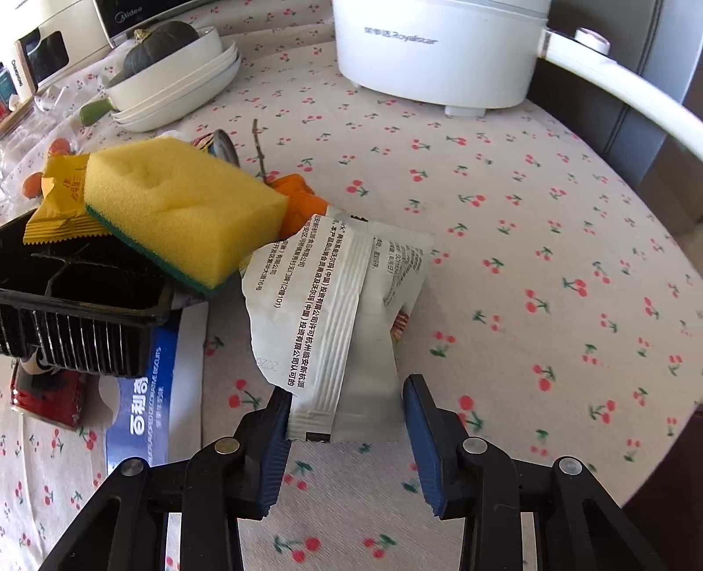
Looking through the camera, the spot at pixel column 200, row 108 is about 27.0 cm away.
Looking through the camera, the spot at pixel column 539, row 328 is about 12.0 cm away.
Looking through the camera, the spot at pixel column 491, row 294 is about 12.9 cm away.
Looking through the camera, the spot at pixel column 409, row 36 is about 18.2 cm away.
